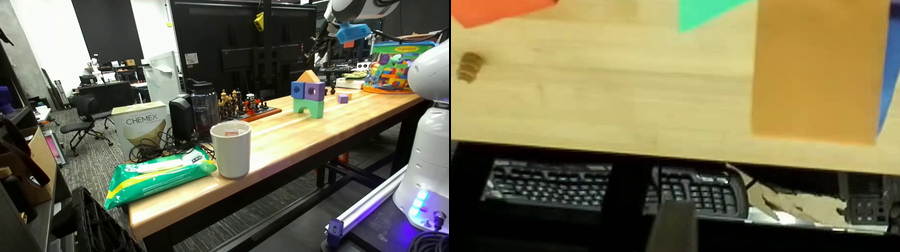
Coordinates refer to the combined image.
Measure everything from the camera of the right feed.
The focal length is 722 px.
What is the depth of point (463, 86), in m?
0.590
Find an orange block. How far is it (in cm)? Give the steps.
Location: (824, 15)
Opposite edges: (756, 10), (888, 21)
Size in pixels = sqrt((888 - 756)^2 + (21 - 10)^2) = 132 px
Actual size ≈ 3.8 cm
Depth = focal length * actual size / size in pixels = 722 * 3.8 / 132 = 20.8 cm
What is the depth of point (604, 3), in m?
0.478
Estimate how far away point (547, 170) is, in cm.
120.4
